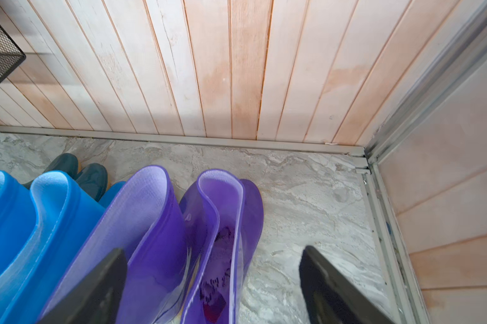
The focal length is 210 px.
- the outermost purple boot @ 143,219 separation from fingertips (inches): 6.0
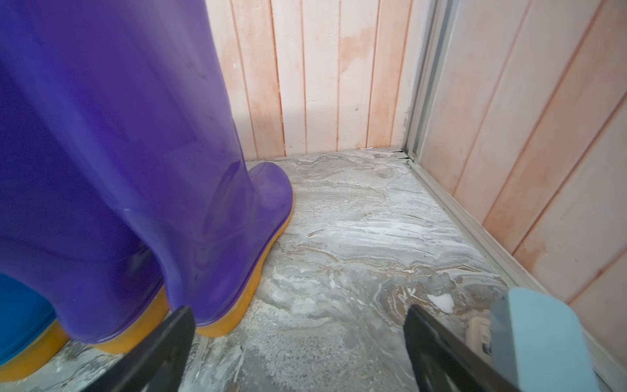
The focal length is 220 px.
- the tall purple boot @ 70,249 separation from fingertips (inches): 6.5
